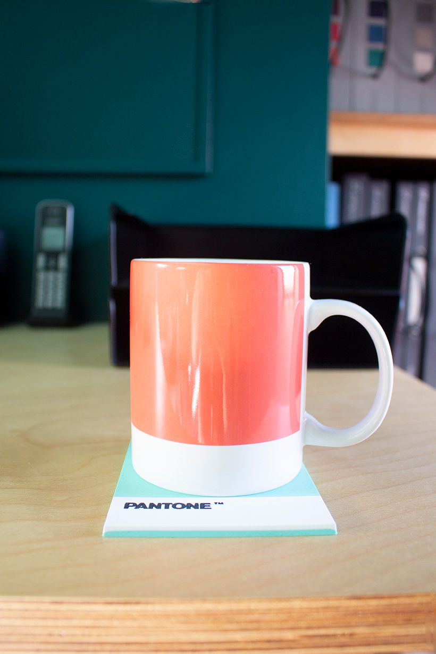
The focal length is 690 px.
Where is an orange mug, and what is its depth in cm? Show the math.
Pixel: (230, 372)
Opposite edges: (224, 261), (236, 494)
Span in pixels = sqrt((236 - 224)**2 + (494 - 261)**2) = 233 px
Real span ~ 10.8 cm
Depth = focal length * real span / span in pixels = 690 * 10.8 / 233 = 32.0 cm
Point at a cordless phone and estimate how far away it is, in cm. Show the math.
Pixel: (52, 263)
Opposite edges: (50, 324), (55, 200)
Span in pixels = sqrt((55 - 50)**2 + (324 - 200)**2) = 124 px
Real span ~ 14.9 cm
Depth = focal length * real span / span in pixels = 690 * 14.9 / 124 = 82.9 cm
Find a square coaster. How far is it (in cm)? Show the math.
Pixel: (216, 511)
Opposite edges: (110, 508), (332, 517)
Span in pixels = sqrt((332 - 110)**2 + (517 - 508)**2) = 222 px
Real span ~ 9.9 cm
Depth = focal length * real span / span in pixels = 690 * 9.9 / 222 = 30.8 cm
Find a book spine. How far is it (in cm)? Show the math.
Pixel: (417, 280)
Opposite edges: (413, 374), (422, 182)
Span in pixels = sqrt((422 - 413)**2 + (374 - 182)**2) = 192 px
Real span ~ 27.3 cm
Depth = focal length * real span / span in pixels = 690 * 27.3 / 192 = 98.1 cm
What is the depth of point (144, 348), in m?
0.33
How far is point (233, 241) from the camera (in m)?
0.75
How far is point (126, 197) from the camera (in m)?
0.88
